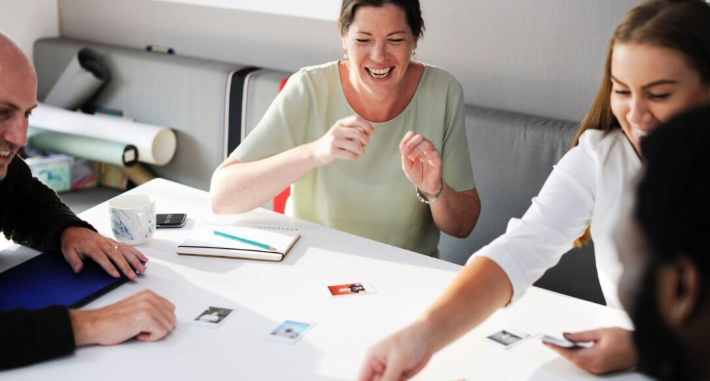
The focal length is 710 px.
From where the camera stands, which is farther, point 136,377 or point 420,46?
point 420,46

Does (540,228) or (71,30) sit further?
(71,30)

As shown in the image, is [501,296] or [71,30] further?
[71,30]

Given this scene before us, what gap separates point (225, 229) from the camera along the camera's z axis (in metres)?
1.55

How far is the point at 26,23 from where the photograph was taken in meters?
3.15

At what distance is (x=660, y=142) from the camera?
1.79ft

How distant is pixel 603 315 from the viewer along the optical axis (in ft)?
4.12

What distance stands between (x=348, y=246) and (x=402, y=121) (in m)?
0.43

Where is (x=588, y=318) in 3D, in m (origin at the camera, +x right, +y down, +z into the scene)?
(0.41, 0.23, 1.25)

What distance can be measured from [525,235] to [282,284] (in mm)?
459

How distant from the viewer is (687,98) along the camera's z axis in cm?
116

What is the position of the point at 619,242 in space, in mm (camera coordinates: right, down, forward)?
(221, 44, 589)

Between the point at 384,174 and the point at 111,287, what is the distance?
0.76 meters

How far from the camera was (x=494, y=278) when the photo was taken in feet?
3.79

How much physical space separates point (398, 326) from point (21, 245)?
0.84 m

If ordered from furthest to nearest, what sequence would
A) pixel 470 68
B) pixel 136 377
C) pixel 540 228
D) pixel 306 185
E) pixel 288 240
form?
pixel 470 68
pixel 306 185
pixel 288 240
pixel 540 228
pixel 136 377

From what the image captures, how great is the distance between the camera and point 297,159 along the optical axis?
5.32ft

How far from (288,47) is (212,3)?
405 millimetres

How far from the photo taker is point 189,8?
2.96 meters

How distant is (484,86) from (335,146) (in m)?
1.00

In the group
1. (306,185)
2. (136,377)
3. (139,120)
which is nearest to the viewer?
(136,377)

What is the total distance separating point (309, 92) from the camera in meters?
1.83

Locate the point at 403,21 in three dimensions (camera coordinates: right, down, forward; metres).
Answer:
(0.12, -0.41, 1.71)
